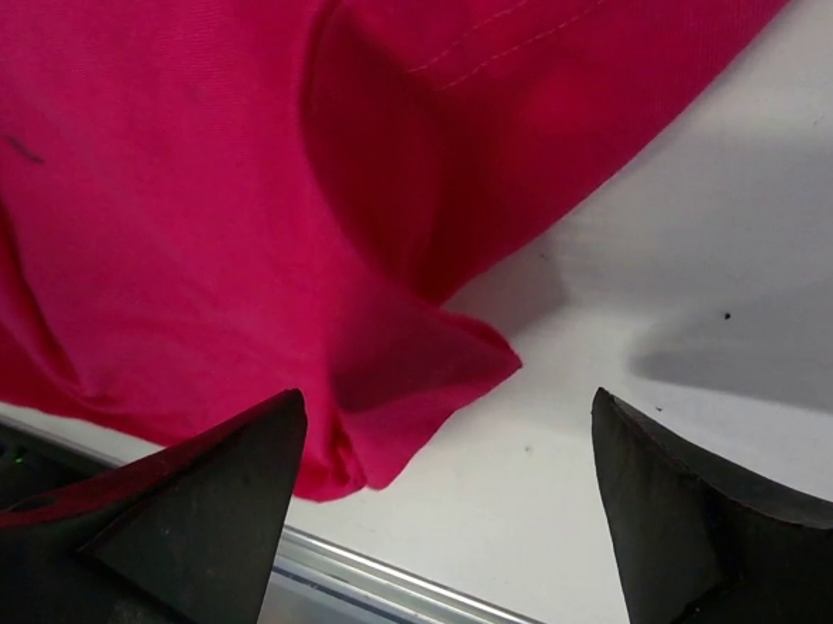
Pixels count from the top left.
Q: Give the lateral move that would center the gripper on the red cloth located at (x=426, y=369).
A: 5 millimeters left
